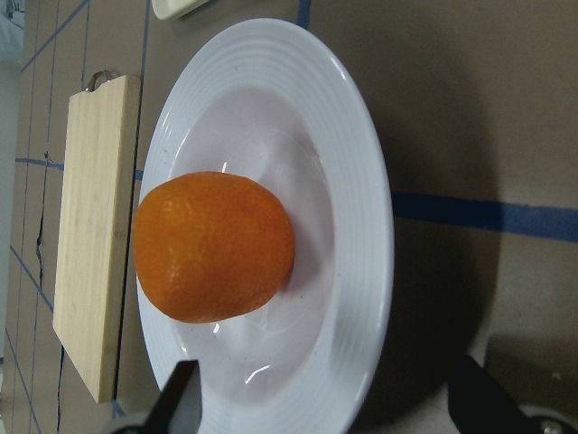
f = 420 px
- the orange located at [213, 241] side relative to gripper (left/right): left
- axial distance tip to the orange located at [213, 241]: 0.016 metres
